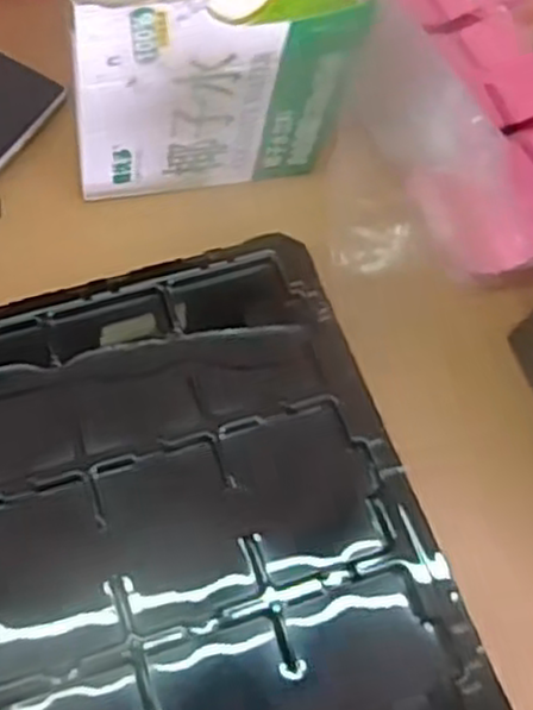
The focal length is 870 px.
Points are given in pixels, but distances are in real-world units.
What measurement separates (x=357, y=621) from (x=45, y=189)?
365 millimetres

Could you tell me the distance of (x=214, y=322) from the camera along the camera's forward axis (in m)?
0.58

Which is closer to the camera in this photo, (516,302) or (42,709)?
(42,709)

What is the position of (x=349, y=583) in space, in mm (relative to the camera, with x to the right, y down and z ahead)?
(46, 131, 540)

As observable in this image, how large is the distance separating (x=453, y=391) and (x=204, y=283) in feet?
0.61

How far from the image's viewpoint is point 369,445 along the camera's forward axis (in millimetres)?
563

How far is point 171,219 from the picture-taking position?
2.118 ft

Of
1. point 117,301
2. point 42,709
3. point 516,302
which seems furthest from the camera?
point 516,302

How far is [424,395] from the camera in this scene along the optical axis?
2.024ft

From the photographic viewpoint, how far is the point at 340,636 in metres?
0.53

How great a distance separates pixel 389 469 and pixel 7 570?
0.778 feet

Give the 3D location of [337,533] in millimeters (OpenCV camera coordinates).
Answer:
(40, 105, 547)

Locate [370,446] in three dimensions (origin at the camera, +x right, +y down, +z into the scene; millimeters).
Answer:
(62, 55, 563)

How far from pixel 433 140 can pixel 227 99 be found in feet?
0.48

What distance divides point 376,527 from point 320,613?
0.06 metres

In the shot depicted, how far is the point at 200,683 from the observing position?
0.51m

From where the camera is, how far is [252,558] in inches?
21.09

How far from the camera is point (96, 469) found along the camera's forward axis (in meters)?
0.53

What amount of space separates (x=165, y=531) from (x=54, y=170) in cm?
28.3

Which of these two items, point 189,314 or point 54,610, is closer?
point 54,610

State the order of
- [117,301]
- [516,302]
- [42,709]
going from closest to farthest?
[42,709] → [117,301] → [516,302]

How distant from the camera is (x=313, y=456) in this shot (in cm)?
56.0
